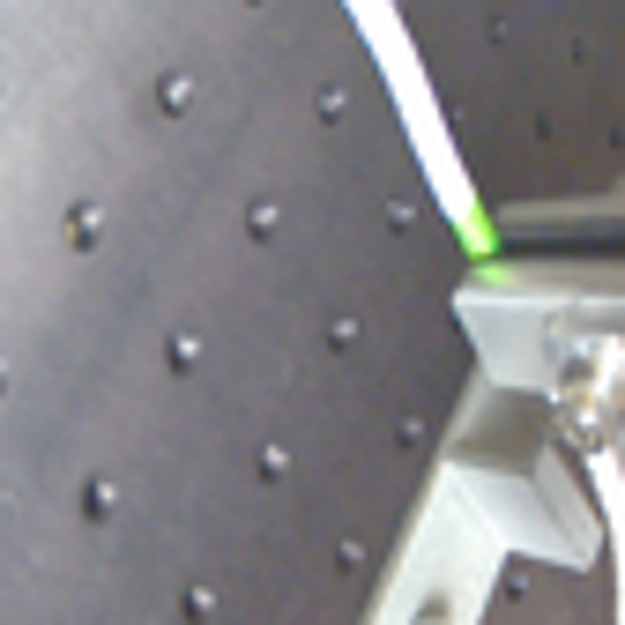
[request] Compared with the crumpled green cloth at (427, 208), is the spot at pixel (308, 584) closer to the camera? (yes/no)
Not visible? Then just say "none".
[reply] none
[request] Compute the depth of the spot at pixel (554, 100) in camera coordinates.
[reply] In camera coordinates, the spot at pixel (554, 100) has a depth of 19.6 centimetres.
[request] The fixture at (494, 539) is how far from the camera? Not visible? Then just say "none".
[reply] The distance between the camera and the fixture at (494, 539) comes out to 17.8 centimetres.
